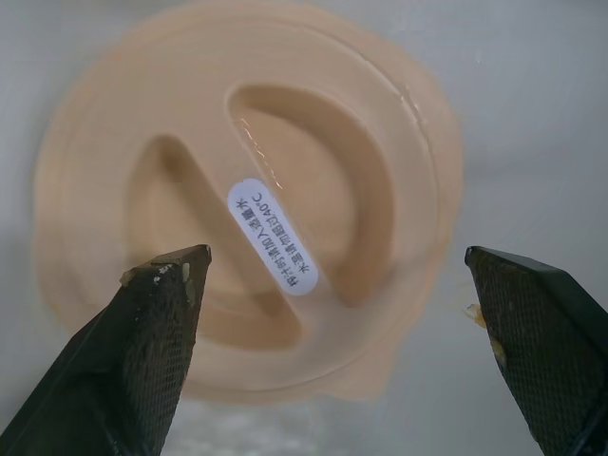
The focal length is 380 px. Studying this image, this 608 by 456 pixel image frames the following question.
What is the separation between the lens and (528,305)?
0.075 meters

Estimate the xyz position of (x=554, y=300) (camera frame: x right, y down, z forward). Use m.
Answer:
(0.047, 0.013, 0.068)

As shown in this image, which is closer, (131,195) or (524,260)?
(524,260)

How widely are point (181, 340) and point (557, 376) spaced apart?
0.074m

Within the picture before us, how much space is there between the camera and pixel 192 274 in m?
0.088

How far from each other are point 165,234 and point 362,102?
0.071m

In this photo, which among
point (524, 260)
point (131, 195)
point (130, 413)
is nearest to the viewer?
point (130, 413)

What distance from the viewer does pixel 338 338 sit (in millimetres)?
120

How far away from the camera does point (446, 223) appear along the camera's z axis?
0.396ft

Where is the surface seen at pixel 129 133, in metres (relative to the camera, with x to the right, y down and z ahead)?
(-0.046, -0.026, 0.101)

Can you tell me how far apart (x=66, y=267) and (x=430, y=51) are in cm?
13.5

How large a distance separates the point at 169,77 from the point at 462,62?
100mm

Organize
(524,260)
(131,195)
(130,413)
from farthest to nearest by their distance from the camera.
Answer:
(131,195) > (524,260) > (130,413)

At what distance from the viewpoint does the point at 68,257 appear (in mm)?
105

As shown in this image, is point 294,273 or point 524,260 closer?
point 524,260

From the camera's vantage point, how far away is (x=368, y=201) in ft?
0.388

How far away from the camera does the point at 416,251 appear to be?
11.9 centimetres

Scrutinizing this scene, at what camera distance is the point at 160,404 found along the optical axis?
70 millimetres

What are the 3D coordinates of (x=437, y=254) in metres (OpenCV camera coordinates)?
(0.044, 0.008, 0.122)

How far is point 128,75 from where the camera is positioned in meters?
0.099

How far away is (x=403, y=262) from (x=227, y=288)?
5.6 centimetres

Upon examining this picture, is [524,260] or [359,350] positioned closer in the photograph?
[524,260]

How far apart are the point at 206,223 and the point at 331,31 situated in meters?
0.066
